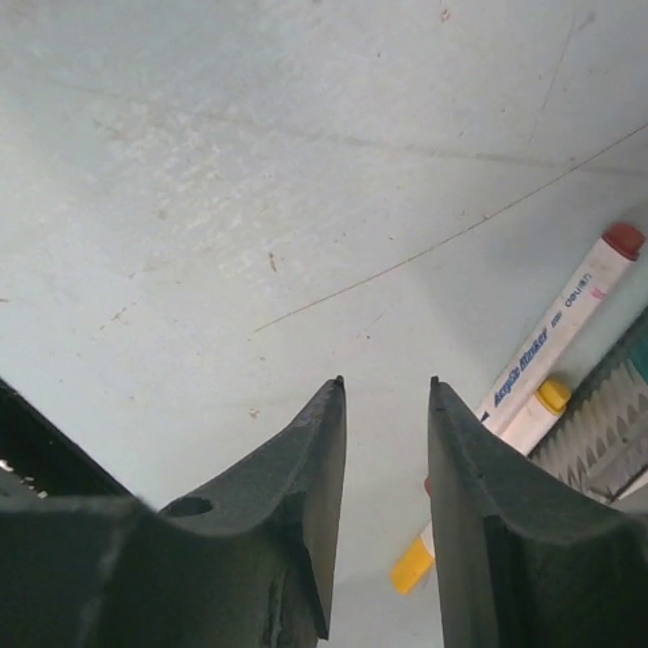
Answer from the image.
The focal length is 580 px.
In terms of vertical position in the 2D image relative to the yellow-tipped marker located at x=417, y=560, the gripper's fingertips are further up.
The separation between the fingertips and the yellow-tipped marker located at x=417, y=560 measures 125 millimetres.
